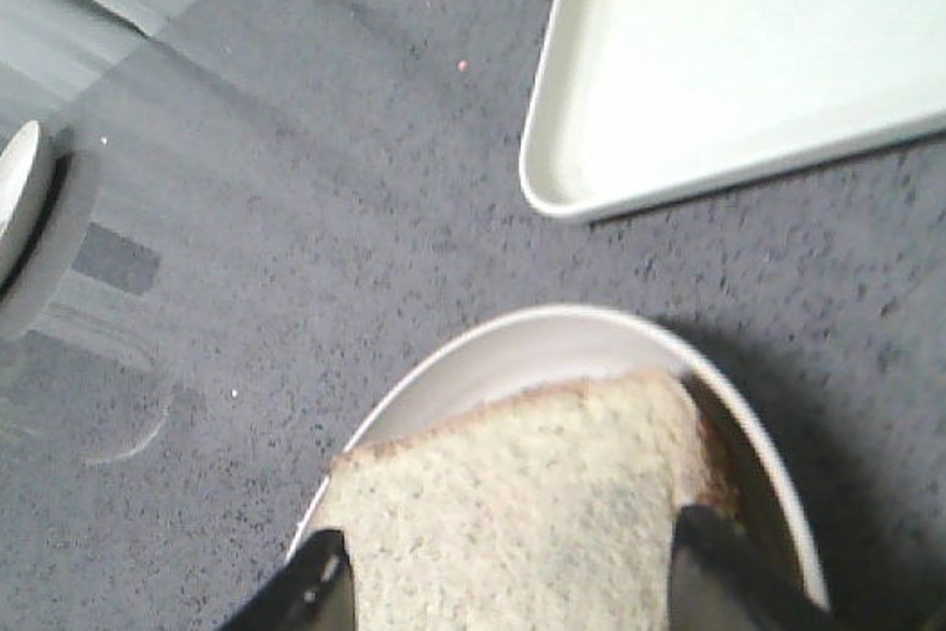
Say left or right: where is the gripper relative to the tray seen at column 712, row 60 in the picture? left
Is the tray seen at column 712, row 60 sitting left or right of the bread seen at column 509, row 532 in the photo? right
which direction does the tray seen at column 712, row 60 need to be dragged to reach the plate seen at column 528, row 348, right or left? left
